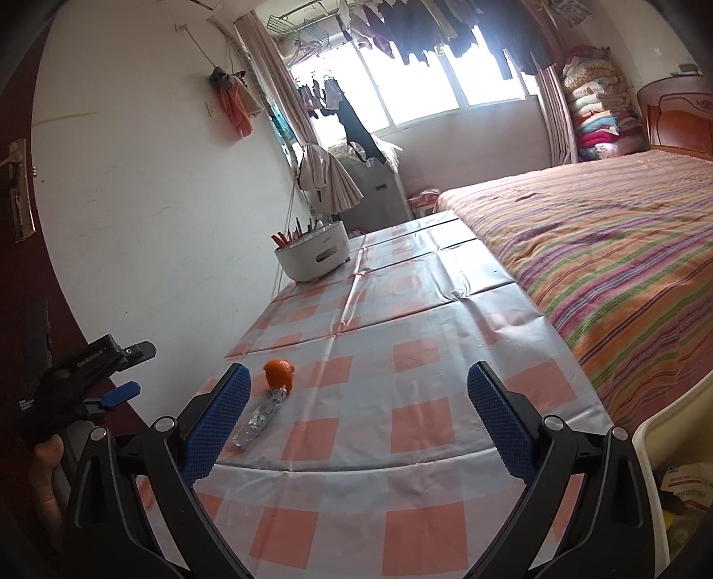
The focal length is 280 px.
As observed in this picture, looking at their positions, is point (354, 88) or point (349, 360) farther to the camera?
point (354, 88)

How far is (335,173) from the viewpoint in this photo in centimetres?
167.3

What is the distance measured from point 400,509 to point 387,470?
4.0cm

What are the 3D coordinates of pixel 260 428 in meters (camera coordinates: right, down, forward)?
(-0.116, 0.161, 0.281)

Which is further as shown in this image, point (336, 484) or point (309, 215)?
point (309, 215)

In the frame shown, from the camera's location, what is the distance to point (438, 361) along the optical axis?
288mm

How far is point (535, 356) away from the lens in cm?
22.8

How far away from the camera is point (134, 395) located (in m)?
0.213

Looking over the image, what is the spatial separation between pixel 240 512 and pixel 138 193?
78.8 centimetres

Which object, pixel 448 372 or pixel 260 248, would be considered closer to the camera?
pixel 448 372

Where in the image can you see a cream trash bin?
[669,472]

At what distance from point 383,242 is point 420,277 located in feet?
1.188

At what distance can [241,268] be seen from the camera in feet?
3.094

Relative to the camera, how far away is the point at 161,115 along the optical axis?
0.613 meters

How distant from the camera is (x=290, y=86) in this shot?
4.630ft

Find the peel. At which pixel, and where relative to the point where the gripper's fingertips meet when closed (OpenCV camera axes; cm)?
[279,374], offset (-10.4, 7.0, 20.5)

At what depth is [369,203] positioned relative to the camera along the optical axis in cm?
206.8

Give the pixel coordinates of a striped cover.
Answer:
(614, 248)

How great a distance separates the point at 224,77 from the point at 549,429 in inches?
58.62

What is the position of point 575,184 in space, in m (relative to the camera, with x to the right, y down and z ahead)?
(0.781, -0.389, 0.697)
